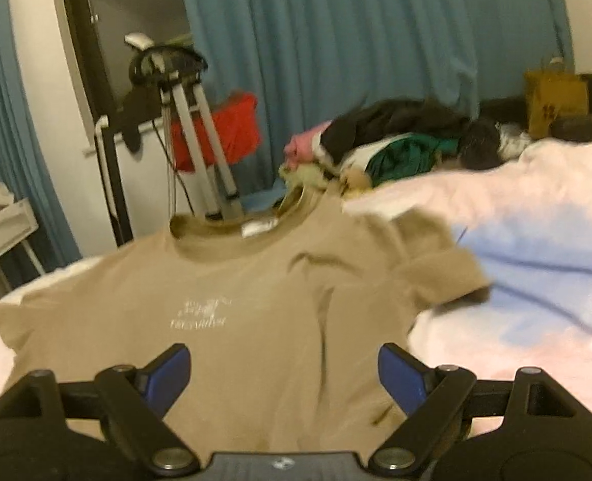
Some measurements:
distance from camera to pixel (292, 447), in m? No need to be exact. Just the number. 0.20
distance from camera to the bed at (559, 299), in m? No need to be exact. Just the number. 0.28
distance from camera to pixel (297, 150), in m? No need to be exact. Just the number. 1.26
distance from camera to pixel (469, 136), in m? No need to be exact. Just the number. 1.06
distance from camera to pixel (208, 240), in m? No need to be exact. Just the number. 0.49
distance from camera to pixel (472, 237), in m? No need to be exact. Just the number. 0.41
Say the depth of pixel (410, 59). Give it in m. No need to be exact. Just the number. 1.22
